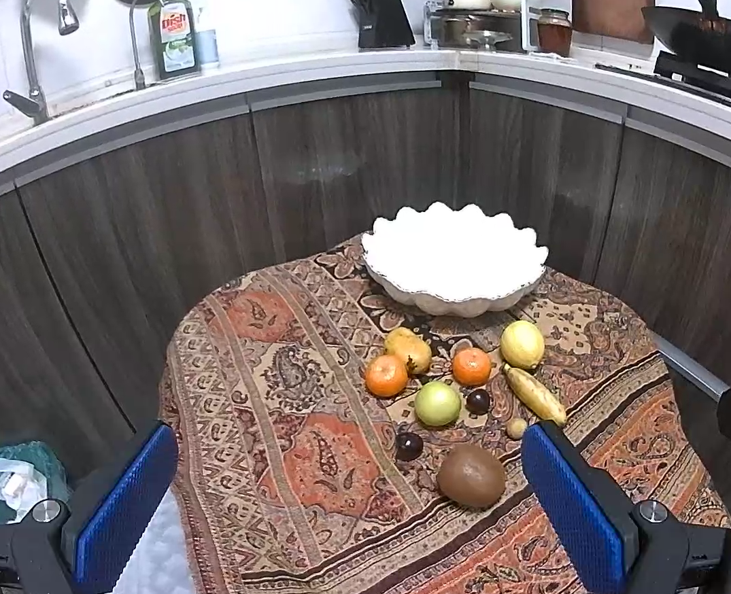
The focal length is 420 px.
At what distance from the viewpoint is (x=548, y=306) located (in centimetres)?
59.1

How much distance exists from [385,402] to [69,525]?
41.6cm

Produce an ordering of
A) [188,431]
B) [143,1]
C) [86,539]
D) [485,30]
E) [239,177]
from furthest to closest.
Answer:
[485,30], [143,1], [239,177], [188,431], [86,539]

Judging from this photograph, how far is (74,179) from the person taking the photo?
0.51 meters

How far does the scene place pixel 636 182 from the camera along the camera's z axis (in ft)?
1.76

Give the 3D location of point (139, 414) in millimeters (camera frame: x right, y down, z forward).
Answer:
(-476, 248, 767)

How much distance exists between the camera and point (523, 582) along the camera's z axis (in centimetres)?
27.7

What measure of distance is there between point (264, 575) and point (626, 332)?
21.80 inches

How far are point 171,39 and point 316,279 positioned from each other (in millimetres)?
741

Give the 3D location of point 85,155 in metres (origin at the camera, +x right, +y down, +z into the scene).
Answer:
(-0.416, -0.215, 0.499)

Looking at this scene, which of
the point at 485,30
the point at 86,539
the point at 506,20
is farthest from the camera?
the point at 485,30

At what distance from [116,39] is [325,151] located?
2.350ft

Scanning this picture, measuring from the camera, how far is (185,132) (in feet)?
1.88

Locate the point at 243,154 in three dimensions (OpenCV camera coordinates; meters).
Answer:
(-0.199, -0.236, 0.644)

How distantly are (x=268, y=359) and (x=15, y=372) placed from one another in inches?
20.95

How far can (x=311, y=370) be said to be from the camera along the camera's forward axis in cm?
50.6

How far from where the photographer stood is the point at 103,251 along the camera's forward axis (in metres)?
0.58

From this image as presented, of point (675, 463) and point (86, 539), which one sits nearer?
point (86, 539)

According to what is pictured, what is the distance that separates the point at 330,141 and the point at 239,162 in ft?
0.56

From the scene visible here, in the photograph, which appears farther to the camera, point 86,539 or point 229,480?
point 229,480

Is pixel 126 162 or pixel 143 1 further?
pixel 143 1

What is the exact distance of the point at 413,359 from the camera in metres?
0.48

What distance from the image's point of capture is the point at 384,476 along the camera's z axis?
14.95 inches
